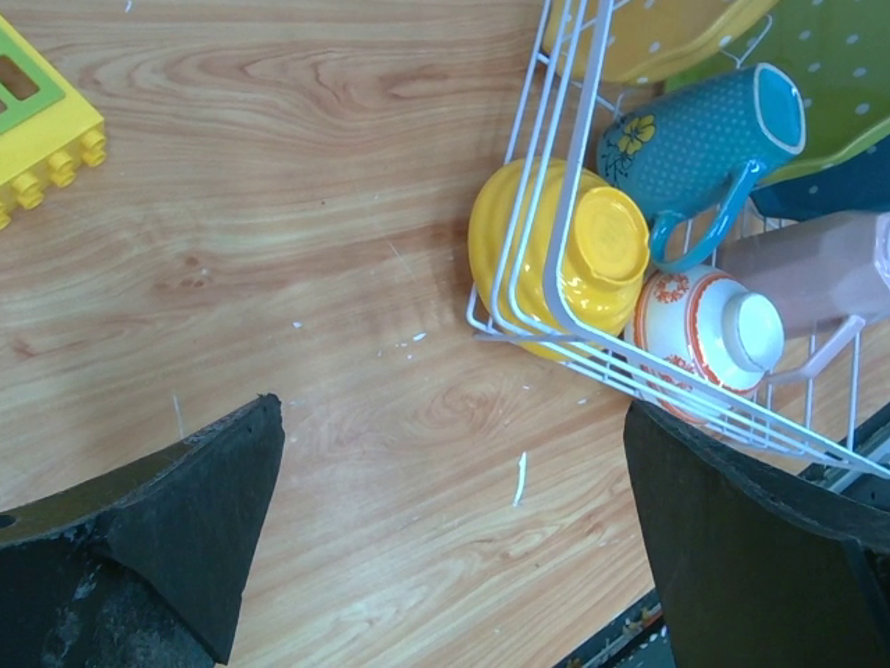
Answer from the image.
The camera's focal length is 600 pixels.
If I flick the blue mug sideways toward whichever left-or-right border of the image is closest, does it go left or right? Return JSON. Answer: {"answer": "right"}
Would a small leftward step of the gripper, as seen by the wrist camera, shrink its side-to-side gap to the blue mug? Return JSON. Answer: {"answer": "no"}
